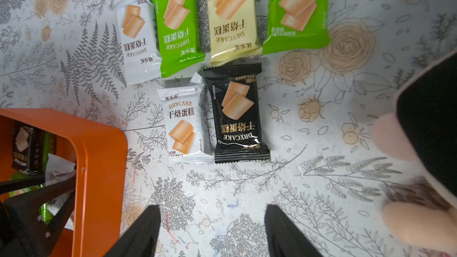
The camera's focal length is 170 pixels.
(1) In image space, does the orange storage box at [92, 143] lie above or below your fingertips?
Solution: above
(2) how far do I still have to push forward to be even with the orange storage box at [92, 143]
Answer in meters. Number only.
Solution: 0.085
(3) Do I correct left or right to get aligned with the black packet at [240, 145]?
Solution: right
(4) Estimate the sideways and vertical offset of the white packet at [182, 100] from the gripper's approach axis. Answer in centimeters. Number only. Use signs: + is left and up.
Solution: 3.2, 2.5
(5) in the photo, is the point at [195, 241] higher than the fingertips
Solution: no
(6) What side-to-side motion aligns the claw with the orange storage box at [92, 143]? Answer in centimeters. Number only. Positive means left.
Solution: 12.8
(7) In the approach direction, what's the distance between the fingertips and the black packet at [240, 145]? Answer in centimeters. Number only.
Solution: 6.9
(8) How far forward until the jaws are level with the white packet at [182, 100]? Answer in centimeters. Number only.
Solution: 10.0
